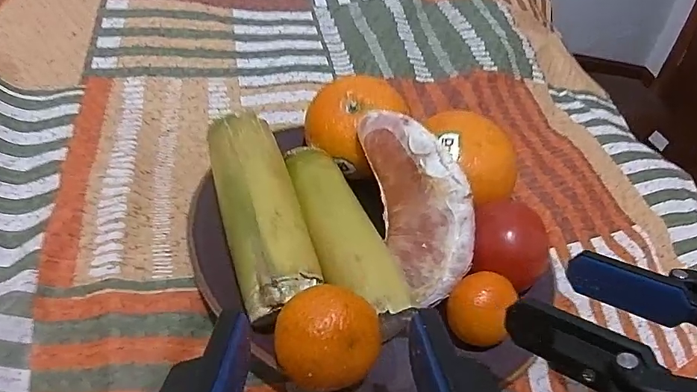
the peeled pomelo segment located at (424, 187) breadth: 4.4 cm
which nearer the brown plate located at (390, 389) vs the peeled pomelo segment located at (424, 187): The brown plate
the dark red fruit located at (510, 234) range from camera: 21.0 cm
